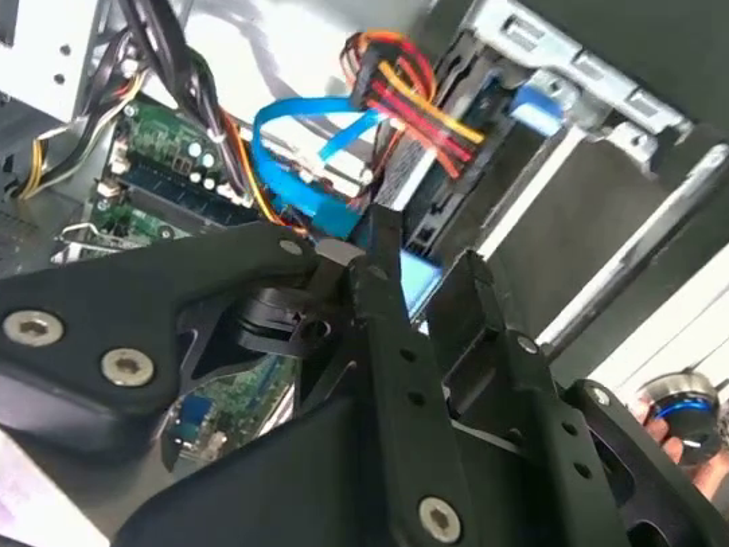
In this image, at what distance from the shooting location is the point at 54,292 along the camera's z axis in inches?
2.88

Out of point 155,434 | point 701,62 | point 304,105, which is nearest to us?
point 155,434

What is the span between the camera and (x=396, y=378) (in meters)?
0.083

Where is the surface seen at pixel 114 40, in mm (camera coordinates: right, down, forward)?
(-111, -104, 243)

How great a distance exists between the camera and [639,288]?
19.4cm

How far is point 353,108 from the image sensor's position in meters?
0.192

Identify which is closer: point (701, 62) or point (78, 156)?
point (701, 62)

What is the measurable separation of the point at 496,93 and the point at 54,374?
6.48 inches

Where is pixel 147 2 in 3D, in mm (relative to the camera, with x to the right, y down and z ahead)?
(-78, -97, 195)

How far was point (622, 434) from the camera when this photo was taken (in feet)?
0.337

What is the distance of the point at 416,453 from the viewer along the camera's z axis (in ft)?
0.228

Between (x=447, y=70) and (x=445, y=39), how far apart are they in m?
0.085

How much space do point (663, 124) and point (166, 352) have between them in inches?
6.49

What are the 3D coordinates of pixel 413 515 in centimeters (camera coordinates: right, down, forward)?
(0.6, 2.8, 6.1)

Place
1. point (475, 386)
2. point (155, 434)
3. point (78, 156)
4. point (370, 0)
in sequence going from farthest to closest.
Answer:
point (78, 156), point (370, 0), point (475, 386), point (155, 434)

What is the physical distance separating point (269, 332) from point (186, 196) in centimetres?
25.8

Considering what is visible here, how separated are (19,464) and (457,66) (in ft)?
0.689

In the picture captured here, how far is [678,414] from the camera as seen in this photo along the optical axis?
1.390 feet

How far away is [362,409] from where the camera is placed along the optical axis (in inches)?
3.19

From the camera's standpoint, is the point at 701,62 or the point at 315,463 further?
the point at 701,62

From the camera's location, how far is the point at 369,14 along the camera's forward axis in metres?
0.309

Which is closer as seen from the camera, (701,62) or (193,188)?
(701,62)

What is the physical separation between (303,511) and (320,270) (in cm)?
5.9
